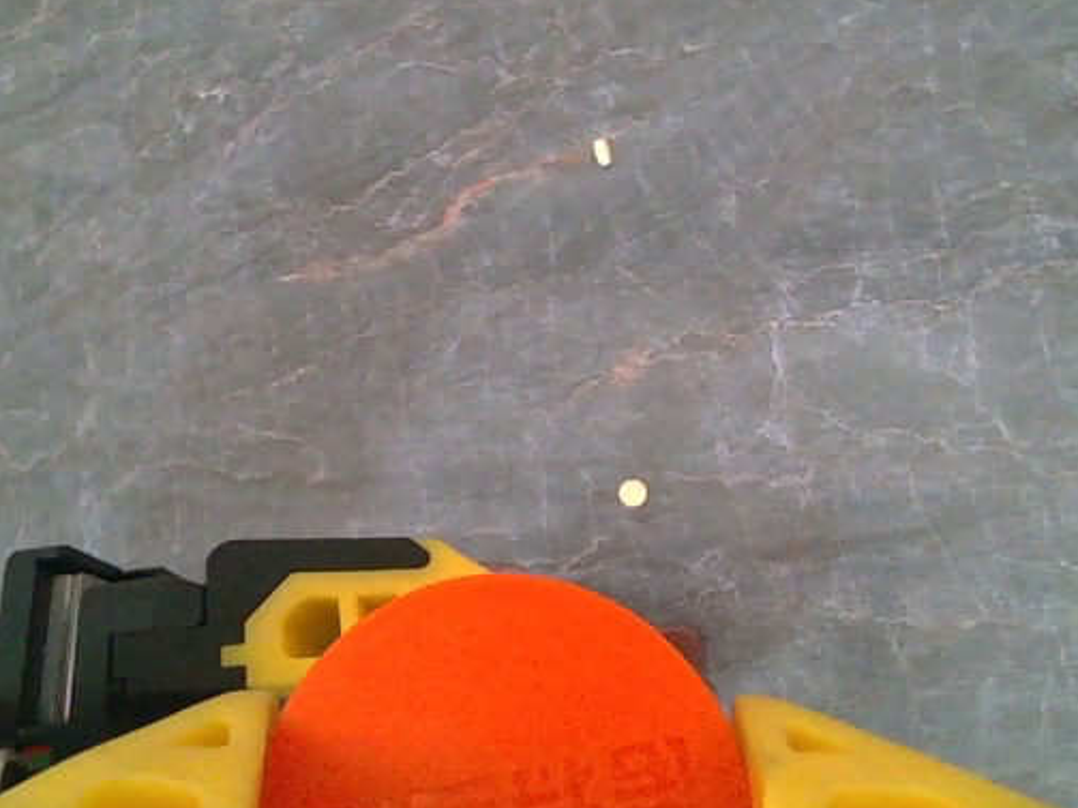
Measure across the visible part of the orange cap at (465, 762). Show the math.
Real size ≈ 4.4 cm
Edges: (266, 762), (742, 762)
Size in pixels = 742 − 266 = 476 px
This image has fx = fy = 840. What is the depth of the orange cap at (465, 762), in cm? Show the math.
Depth = focal length × real size / size in pixels = 840 × 4.4 / 476 = 7.8 cm
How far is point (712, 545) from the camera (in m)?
0.34
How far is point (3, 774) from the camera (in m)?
0.08
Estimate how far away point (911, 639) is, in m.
0.31
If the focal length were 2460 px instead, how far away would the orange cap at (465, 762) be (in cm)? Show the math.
Depth = focal length × real size / size in pixels = 2460 × 4.4 / 476 = 22.7 cm
